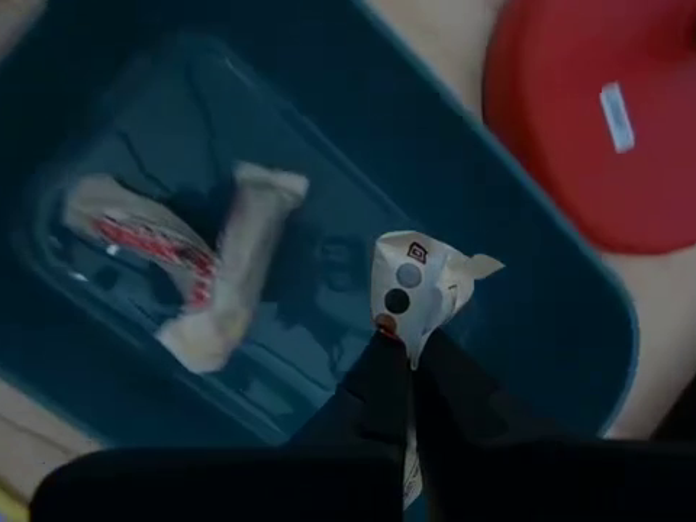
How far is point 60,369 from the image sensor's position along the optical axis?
152mm

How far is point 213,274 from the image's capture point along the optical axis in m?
0.158

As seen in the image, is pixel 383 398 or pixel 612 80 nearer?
pixel 383 398

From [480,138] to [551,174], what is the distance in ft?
0.264

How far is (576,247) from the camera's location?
134 millimetres

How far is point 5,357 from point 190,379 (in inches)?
2.70

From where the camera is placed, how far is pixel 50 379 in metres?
0.145

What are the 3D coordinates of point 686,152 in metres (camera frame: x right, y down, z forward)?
(0.144, -0.046, 0.198)

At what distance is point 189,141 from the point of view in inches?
7.19

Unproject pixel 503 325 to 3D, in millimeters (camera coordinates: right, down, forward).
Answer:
(61, 25, 185)

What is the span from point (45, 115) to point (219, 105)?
0.059m

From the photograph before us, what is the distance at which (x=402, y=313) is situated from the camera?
0.095m

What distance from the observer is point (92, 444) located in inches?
7.54

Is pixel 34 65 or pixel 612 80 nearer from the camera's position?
pixel 34 65

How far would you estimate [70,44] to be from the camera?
0.457 ft

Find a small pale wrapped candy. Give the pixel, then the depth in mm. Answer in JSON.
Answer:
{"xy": [418, 287], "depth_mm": 93}

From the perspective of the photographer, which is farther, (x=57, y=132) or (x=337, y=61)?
(x=57, y=132)

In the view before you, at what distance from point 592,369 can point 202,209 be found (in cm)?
15.1
